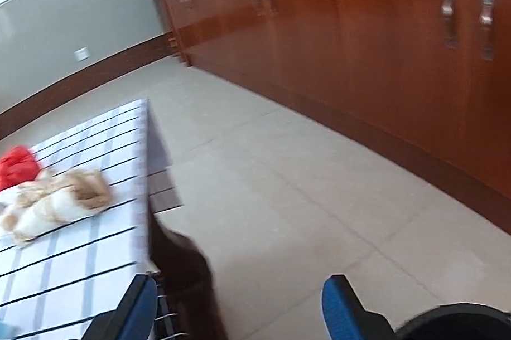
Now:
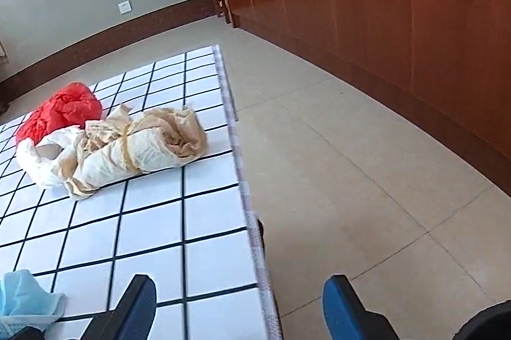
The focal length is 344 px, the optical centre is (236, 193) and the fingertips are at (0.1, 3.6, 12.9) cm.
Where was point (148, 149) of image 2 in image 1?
[66, 204]
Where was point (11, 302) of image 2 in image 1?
out of view
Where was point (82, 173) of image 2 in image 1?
[21, 226]
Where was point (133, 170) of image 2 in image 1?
[58, 221]
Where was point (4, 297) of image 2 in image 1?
out of view
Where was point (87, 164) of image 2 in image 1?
[24, 219]
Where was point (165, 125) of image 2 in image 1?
[78, 184]
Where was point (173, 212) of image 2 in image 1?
[87, 253]
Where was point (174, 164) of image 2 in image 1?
[86, 214]
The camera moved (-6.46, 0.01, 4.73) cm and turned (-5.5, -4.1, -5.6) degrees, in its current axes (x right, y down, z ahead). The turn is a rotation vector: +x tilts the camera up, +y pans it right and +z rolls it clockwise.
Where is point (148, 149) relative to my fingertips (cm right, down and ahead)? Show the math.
In image 1: (66, 204)
Lens distortion: too large to triangulate
Estimated depth ≈ 22.4 cm
Right of the camera ≈ -5.9 cm
Down from the camera ≈ -3.0 cm
Offset = (right, down, depth) - fingertips = (-5.9, -3.0, 22.4) - (0.1, 3.6, 12.9) = (-6.0, -6.6, 9.5) cm
Between the fingers? no
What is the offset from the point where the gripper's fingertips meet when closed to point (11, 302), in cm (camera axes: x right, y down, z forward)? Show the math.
In image 1: out of view, so can't triangulate
Estimated depth ≈ 14.8 cm
Right of the camera ≈ -12.0 cm
Down from the camera ≈ 5.8 cm
Offset = (right, down, depth) - fingertips = (-12.0, 5.8, 14.8) - (0.1, 3.6, 12.9) = (-12.1, 2.2, 1.9) cm
Between the fingers? no
